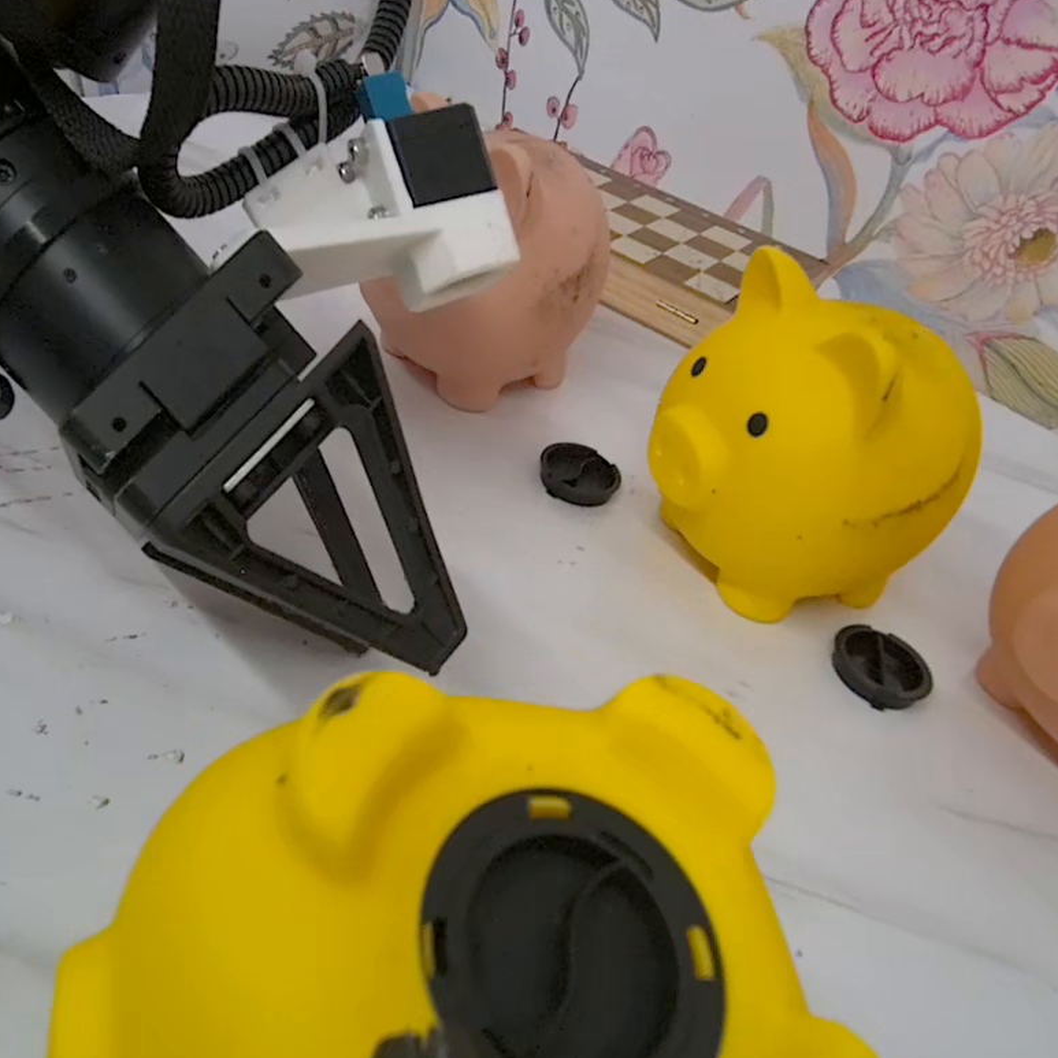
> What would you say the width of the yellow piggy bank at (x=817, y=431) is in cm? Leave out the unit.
10.5
